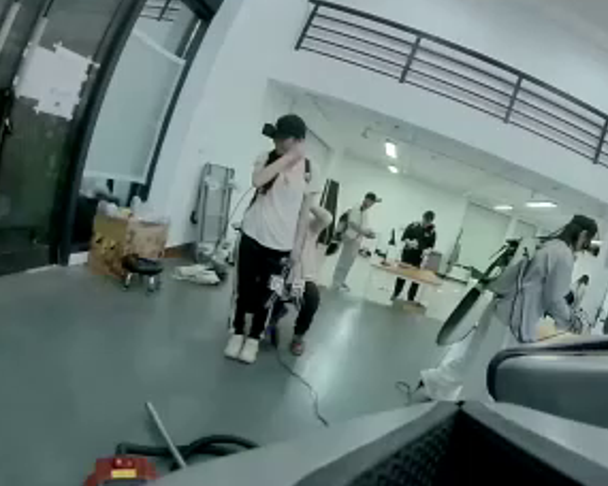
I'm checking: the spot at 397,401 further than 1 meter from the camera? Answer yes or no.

Yes.

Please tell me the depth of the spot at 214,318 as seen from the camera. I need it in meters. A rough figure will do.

2.71 meters.

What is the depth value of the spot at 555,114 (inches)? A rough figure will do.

133 inches.

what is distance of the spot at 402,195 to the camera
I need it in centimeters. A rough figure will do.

622 centimeters.

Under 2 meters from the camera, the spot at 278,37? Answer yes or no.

No.

